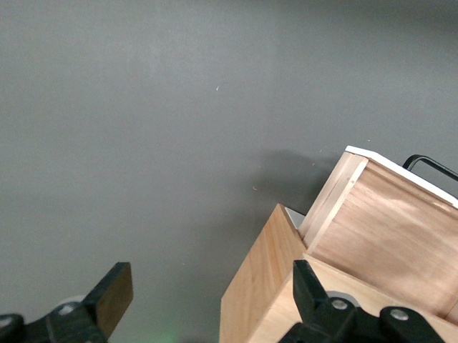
- Quick sanity check: is the black handle seen at (413, 158) closer than 7 inches to the end effector tips?
- no
